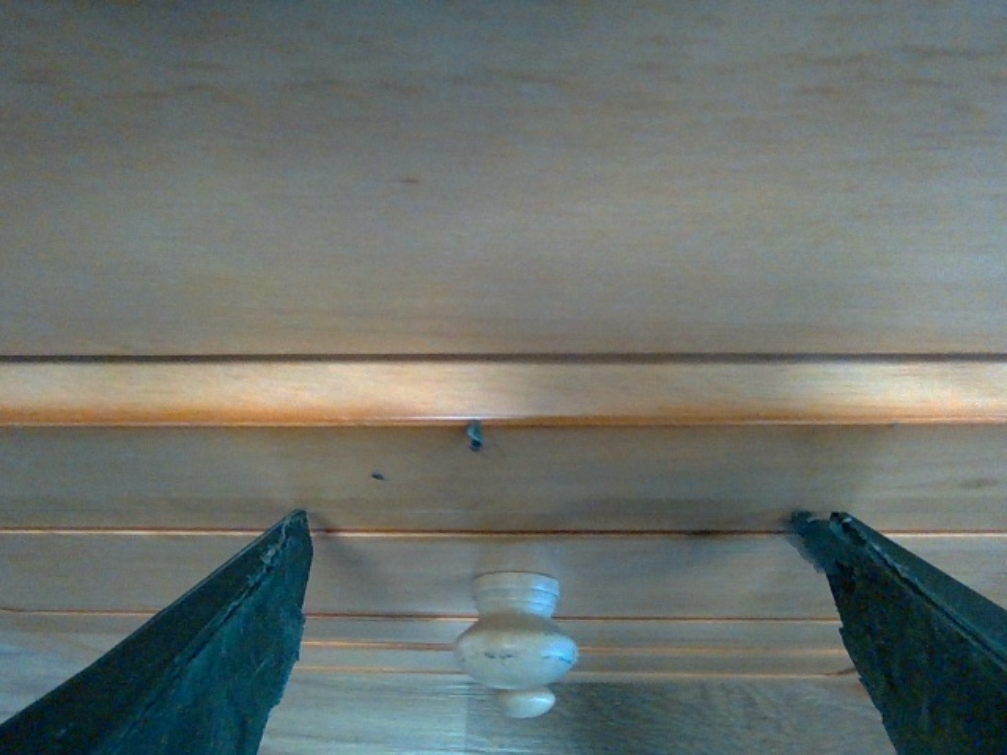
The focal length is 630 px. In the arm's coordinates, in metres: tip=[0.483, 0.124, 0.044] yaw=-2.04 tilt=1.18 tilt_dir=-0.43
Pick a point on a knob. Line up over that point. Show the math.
Knob: at (516, 644)
Where the gripper would land: (553, 525)
Gap right in the image ≈ -0.007 m
Gap up in the image ≈ -0.013 m
Image right, in the arm's axes = (cos(yaw), sin(yaw)) = (cos(-2.04), sin(-2.04)) = (-0.452, -0.892)
Image up, in the arm's axes = (-sin(yaw), cos(yaw)) = (0.892, -0.452)
Move = gap right × image right + gap up × image up = -0.007 × (-0.452, -0.892) + (-0.013) × (0.892, -0.452) = (-0.008, 0.012) m
Goal = tip + move = (0.483, 0.124) + (-0.008, 0.012) = (0.475, 0.136) m
Distance to move = √((-0.008)² + 0.012²) = 0.014 m
Lined up already (within 0.02 m)? 0.014 < 0.02, so yes
